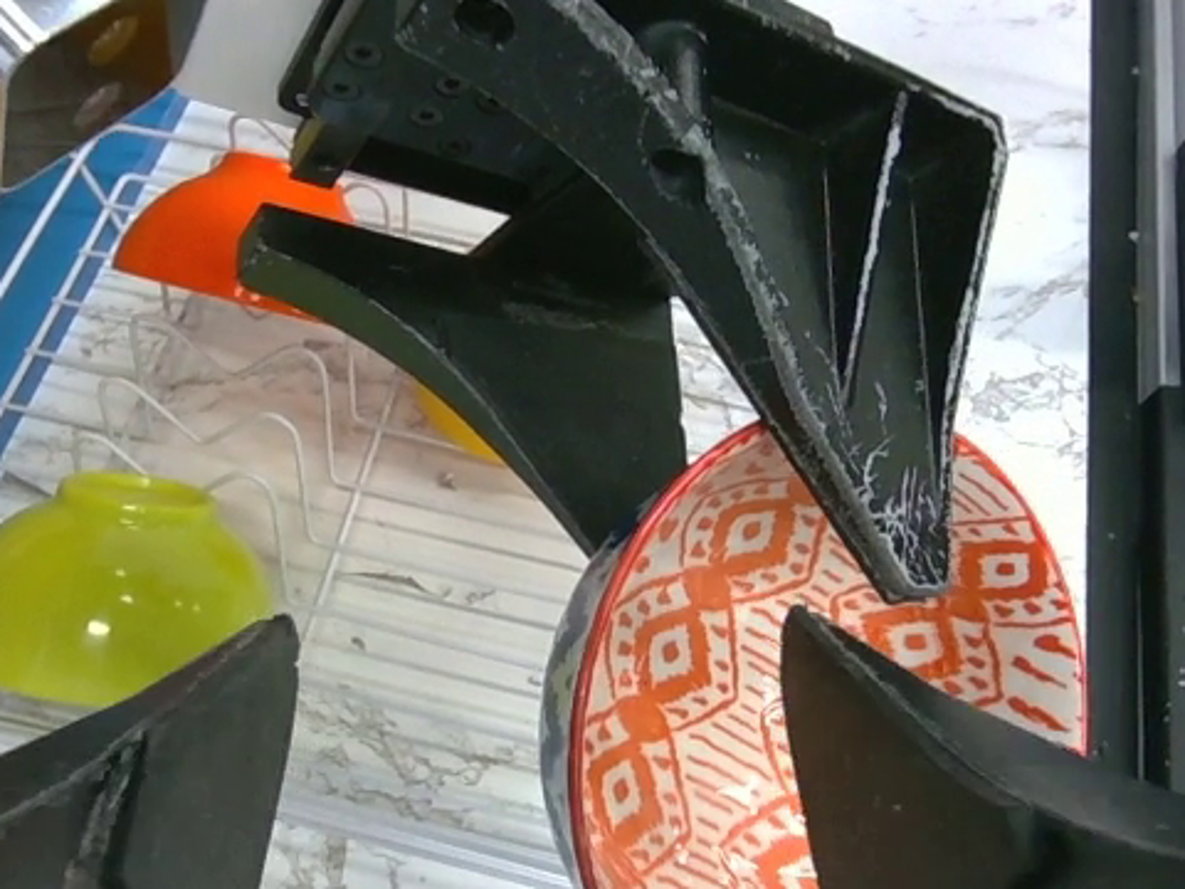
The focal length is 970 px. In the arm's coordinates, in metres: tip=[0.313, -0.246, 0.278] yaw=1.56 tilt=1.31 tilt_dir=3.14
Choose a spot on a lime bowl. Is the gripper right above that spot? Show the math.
Lime bowl: at (119, 576)
Where the gripper would land: (538, 664)
Offset right in the image ≈ -0.139 m
Offset up in the image ≈ 0.068 m
Image right, in the arm's axes = (cos(yaw), sin(yaw)) = (cos(1.56), sin(1.56)) = (0.011, 1.000)
Image up, in the arm's axes = (-sin(yaw), cos(yaw)) = (-1.000, 0.011)
Move = offset right × image right + offset up × image up = -0.139 × (0.011, 1.000) + 0.068 × (-1.000, 0.011) = (-0.070, -0.138) m
Goal = tip + move = (0.313, -0.246) + (-0.070, -0.138) = (0.243, -0.384) m
Length of the move = √((-0.070)² + (-0.138)²) = 0.155 m
Lined up (within 0.02 m)? 0.155 ≥ 0.02, so no
